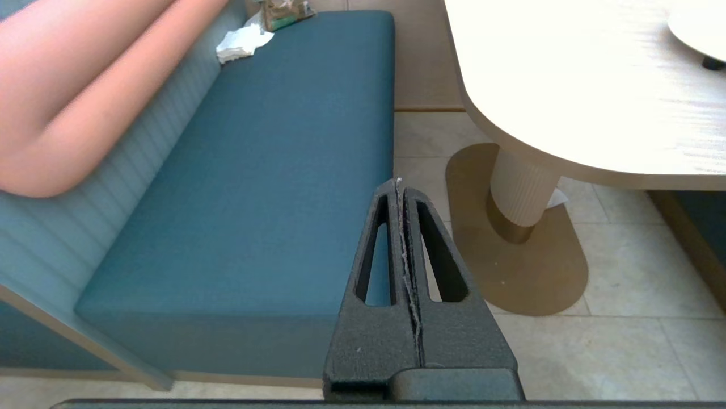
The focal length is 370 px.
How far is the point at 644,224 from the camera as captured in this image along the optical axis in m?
1.211

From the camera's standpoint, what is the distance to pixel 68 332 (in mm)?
546

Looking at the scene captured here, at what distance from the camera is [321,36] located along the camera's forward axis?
1.159 meters

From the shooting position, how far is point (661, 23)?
52.4cm

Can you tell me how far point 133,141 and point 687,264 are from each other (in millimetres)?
1507

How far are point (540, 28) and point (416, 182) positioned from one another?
2.836 ft

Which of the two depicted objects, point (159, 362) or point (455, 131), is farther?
point (455, 131)

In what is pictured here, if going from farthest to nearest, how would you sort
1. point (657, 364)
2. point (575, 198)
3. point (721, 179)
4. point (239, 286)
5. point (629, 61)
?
point (575, 198), point (657, 364), point (239, 286), point (629, 61), point (721, 179)

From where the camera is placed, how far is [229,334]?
586 mm

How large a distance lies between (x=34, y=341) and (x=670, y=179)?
983 millimetres

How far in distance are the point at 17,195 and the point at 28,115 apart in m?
0.104

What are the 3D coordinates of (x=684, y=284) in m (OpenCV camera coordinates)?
(0.942, 0.227, 1.065)

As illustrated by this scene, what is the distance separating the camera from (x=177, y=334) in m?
0.592

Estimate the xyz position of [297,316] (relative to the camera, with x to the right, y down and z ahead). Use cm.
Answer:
(-9.1, 15.6, 52.7)

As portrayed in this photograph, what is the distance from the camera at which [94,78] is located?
0.556 m

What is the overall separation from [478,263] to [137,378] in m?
0.915

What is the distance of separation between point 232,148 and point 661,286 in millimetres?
1236

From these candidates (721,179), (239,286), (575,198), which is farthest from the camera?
(575,198)

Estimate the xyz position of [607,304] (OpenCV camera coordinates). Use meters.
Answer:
(0.698, 0.277, 1.037)

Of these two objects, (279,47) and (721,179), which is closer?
(721,179)

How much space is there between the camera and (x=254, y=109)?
88.5 cm

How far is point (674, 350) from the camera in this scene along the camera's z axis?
948mm

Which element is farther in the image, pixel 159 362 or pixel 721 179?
pixel 159 362
